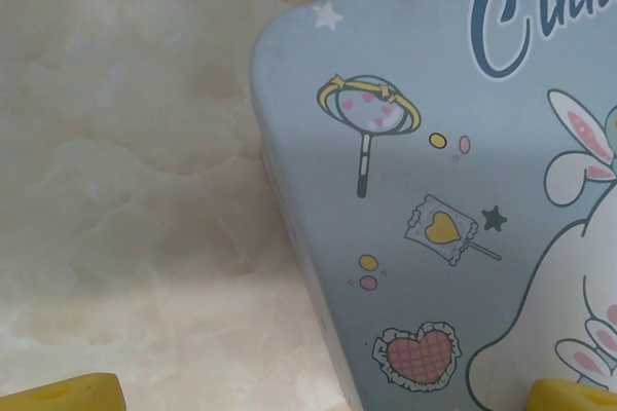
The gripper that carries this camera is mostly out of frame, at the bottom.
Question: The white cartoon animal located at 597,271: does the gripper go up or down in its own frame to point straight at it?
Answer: up

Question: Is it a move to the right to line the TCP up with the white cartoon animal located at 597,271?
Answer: yes

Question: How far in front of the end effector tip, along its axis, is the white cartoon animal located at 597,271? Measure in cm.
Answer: 1.1 cm

